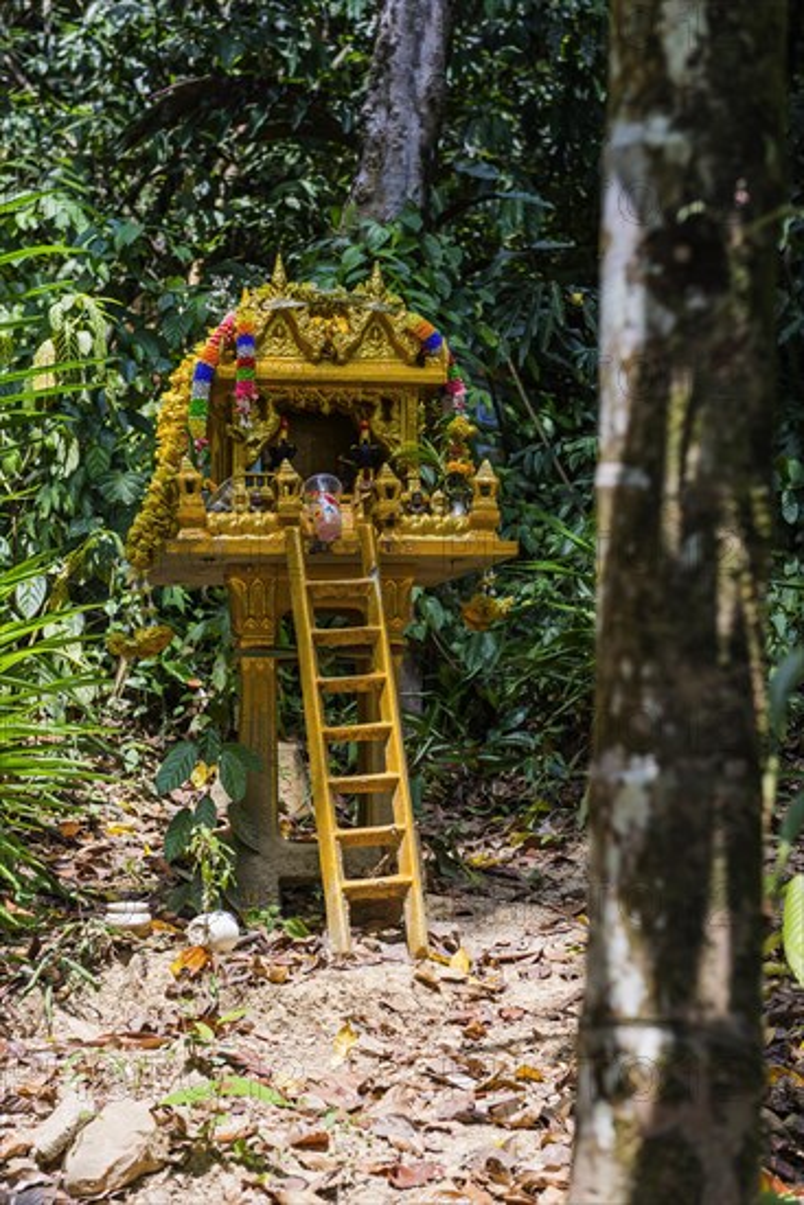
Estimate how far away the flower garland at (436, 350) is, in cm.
560.5
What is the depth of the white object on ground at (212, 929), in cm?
460.5
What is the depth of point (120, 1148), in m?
3.13
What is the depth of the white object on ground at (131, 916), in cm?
473.4
